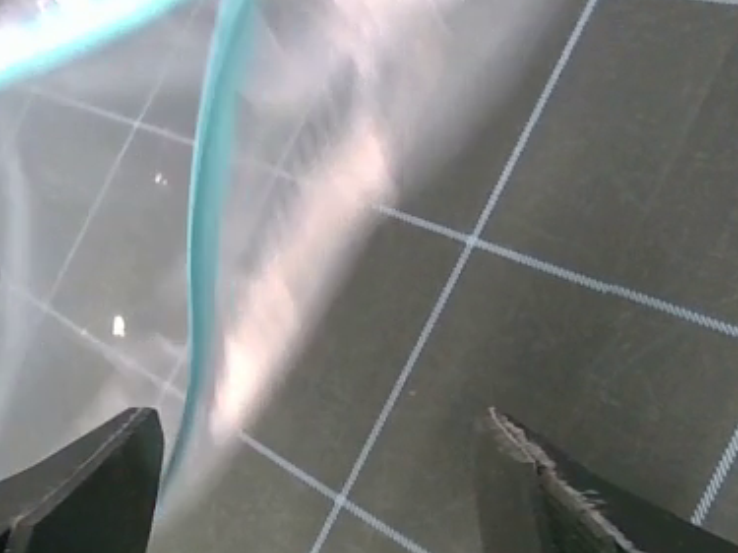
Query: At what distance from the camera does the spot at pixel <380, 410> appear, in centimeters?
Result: 28cm
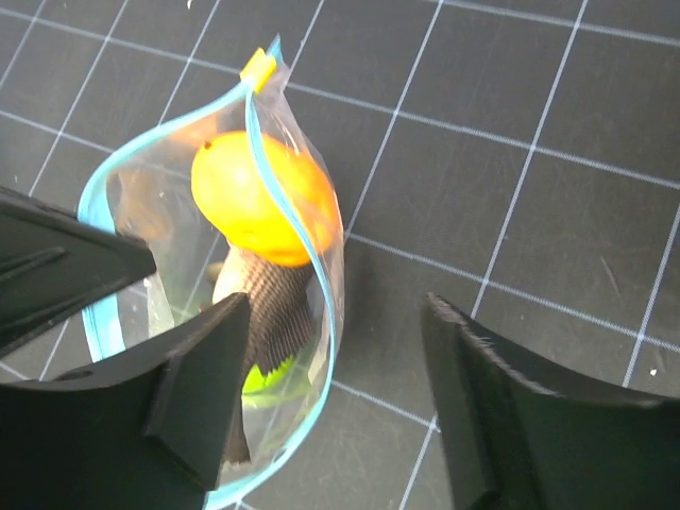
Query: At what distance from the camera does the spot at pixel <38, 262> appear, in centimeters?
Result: 14cm
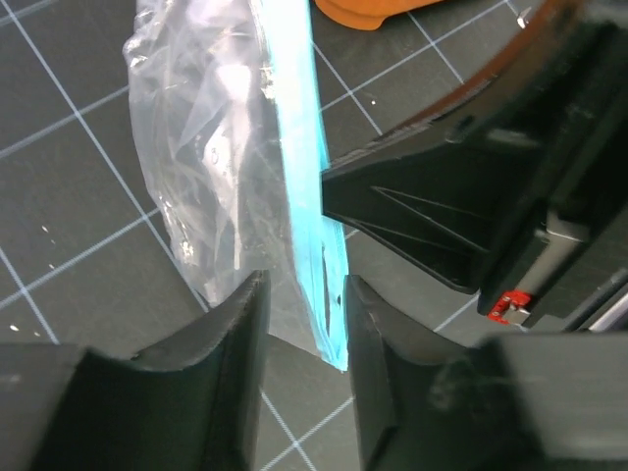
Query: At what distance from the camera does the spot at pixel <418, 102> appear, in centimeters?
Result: 36cm
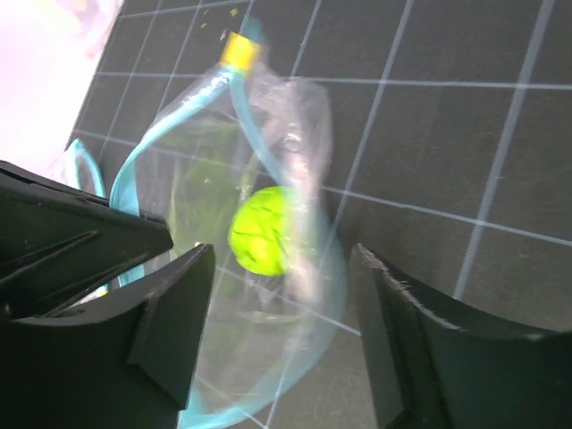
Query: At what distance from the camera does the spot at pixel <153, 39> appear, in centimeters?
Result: 54cm
